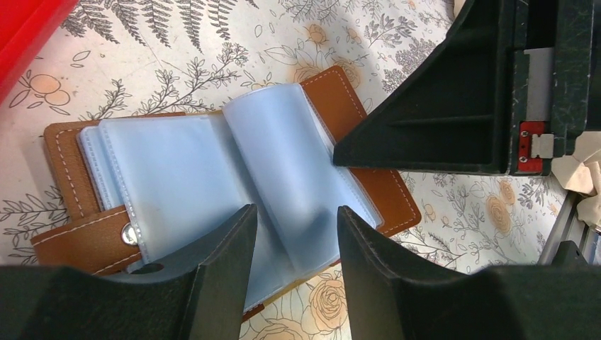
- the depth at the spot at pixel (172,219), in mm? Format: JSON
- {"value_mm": 122}
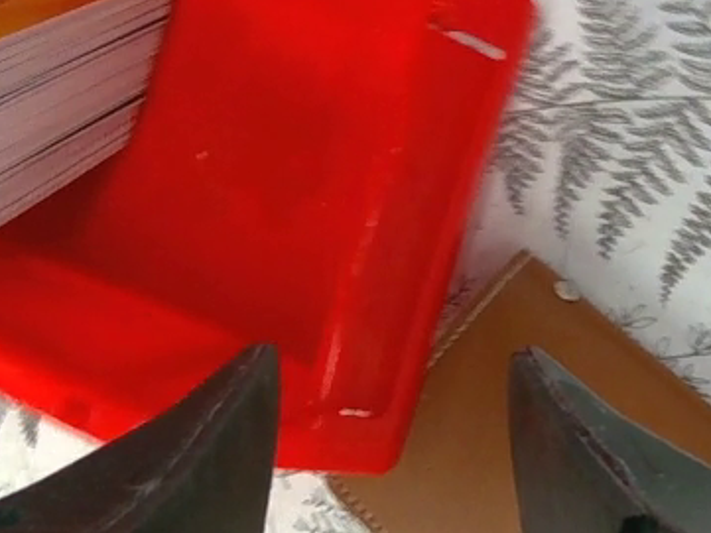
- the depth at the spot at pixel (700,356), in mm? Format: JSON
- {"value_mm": 209}
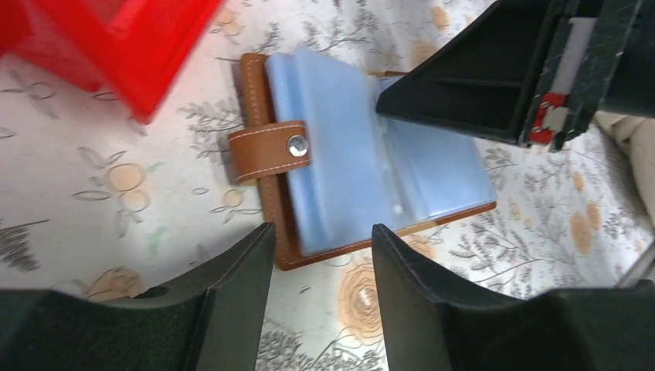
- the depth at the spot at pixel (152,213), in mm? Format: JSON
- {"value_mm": 131}
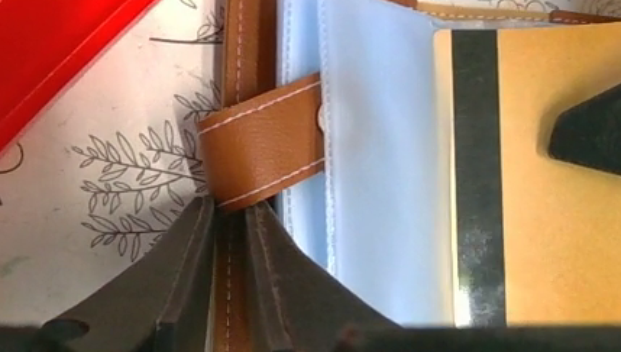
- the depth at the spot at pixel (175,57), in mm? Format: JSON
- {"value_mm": 150}
